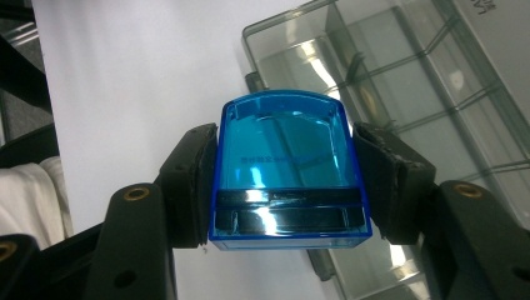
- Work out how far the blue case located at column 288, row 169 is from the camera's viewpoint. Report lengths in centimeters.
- The depth is 8.9 cm.
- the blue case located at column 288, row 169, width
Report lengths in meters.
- About 0.047 m across.
